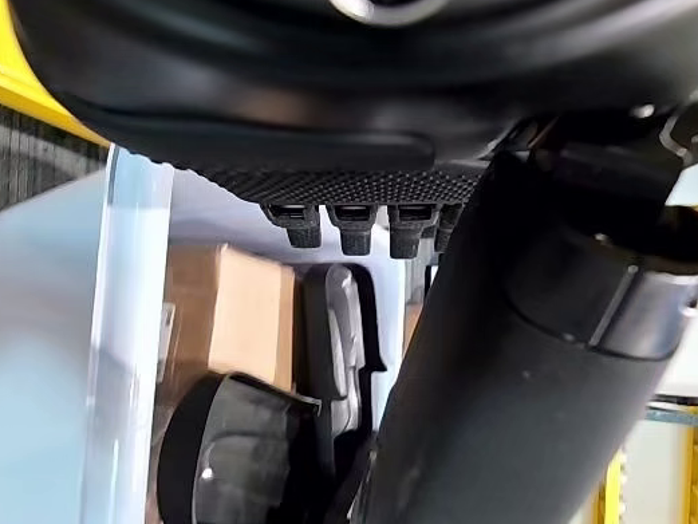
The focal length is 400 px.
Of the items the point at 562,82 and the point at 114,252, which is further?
the point at 114,252

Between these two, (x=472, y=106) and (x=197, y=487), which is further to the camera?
(x=197, y=487)

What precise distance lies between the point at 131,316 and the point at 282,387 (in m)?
0.194

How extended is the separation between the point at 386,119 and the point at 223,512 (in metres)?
0.388

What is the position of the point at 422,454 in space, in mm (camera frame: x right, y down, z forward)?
(14, 37, 74)

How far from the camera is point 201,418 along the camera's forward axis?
12.67 inches

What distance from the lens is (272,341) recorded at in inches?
16.89

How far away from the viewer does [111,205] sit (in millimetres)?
243

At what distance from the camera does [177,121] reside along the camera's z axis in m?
0.057

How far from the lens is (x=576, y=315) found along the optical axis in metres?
0.053

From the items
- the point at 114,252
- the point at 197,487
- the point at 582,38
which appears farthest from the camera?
the point at 197,487

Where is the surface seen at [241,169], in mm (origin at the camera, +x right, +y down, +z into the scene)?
(-17, -14, 67)

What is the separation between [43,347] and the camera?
0.291 metres

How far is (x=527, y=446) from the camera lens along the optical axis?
64 mm

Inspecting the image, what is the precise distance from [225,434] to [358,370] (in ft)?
0.603

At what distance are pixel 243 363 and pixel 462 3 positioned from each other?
0.386 metres

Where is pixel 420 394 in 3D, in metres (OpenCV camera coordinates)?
(0.013, 0.025, 0.074)

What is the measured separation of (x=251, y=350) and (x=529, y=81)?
38.9 cm

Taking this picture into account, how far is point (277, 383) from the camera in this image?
16.86 inches

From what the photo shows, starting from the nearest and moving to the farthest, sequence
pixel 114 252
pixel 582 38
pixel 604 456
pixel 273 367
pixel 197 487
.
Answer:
pixel 582 38 < pixel 604 456 < pixel 114 252 < pixel 197 487 < pixel 273 367

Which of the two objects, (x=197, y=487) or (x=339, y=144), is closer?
(x=339, y=144)

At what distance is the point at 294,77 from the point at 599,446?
0.233 ft

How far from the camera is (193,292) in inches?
14.84
